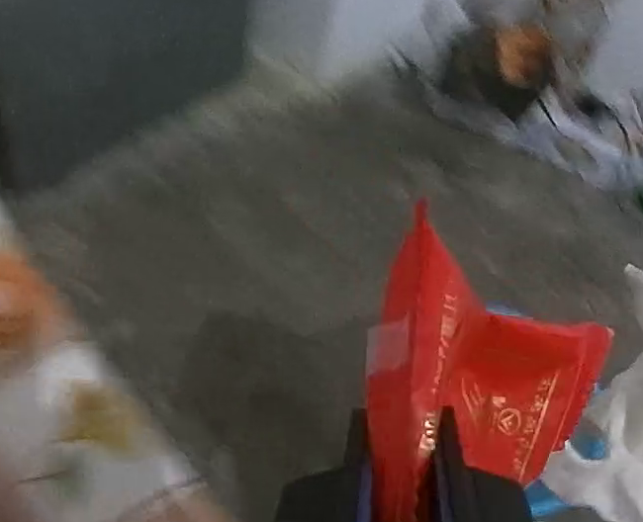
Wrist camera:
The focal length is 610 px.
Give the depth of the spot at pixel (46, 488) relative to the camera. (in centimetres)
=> 24.4 cm
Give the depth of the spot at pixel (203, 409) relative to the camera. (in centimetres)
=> 79.2 cm
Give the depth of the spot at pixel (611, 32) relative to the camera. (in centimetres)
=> 127.7 cm
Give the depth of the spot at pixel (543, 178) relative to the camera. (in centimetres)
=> 123.0 cm
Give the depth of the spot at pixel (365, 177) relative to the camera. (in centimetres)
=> 113.8 cm
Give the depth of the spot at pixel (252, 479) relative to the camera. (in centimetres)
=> 73.9 cm
